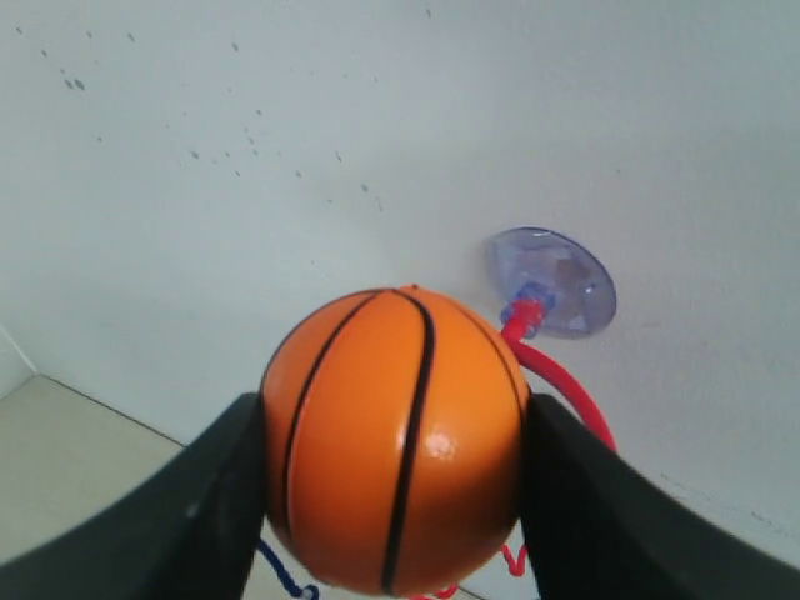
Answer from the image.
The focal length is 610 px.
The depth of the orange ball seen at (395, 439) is 3.8 inches.
